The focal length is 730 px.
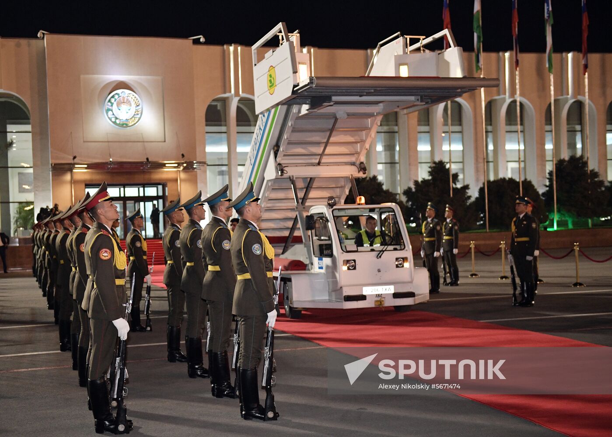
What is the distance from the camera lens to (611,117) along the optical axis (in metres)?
44.7

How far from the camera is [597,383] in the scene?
741cm

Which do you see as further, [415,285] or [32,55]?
[32,55]

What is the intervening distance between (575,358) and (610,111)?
40059 millimetres

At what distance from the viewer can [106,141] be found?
35.4m

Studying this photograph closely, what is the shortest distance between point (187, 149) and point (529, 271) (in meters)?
25.4

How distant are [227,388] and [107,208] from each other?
229 centimetres

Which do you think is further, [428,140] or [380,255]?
[428,140]

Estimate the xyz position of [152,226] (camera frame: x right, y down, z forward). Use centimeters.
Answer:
(-764, 40, 3647)

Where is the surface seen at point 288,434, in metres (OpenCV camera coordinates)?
(-0.15, 1.80, 6.10)

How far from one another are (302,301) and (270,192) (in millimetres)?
2688

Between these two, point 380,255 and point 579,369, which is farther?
point 380,255

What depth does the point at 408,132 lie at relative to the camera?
40.9 meters

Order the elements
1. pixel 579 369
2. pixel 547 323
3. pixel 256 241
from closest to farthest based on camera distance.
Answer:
pixel 256 241, pixel 579 369, pixel 547 323

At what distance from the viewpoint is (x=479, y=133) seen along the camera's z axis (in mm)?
41094

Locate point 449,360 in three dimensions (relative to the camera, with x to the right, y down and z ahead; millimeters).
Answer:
(1722, 1704, 8773)

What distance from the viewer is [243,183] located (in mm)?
15570

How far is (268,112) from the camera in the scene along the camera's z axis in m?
13.8

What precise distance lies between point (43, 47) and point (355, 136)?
25968mm

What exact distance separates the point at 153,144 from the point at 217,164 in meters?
4.16

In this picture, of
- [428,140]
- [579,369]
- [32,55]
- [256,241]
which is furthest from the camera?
[428,140]

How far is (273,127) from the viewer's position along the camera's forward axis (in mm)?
13328

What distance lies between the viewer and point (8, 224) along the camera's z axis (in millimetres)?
37156
